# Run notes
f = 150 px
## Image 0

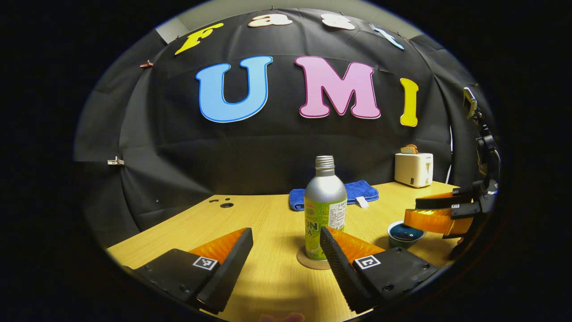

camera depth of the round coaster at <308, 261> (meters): 0.188
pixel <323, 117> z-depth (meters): 0.468
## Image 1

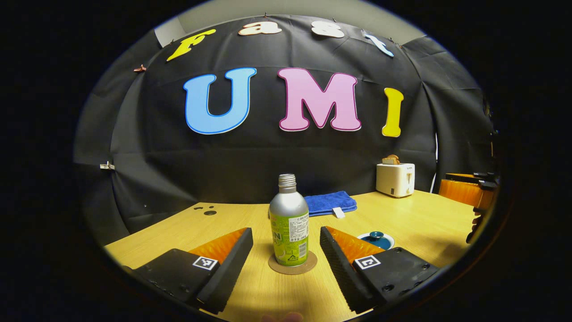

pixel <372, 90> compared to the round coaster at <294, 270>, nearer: round coaster at <294, 270>
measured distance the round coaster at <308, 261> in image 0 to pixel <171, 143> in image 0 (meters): 0.657
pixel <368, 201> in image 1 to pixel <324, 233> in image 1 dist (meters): 0.492
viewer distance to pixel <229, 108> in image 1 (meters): 0.450
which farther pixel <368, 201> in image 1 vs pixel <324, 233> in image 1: pixel <368, 201> in image 1
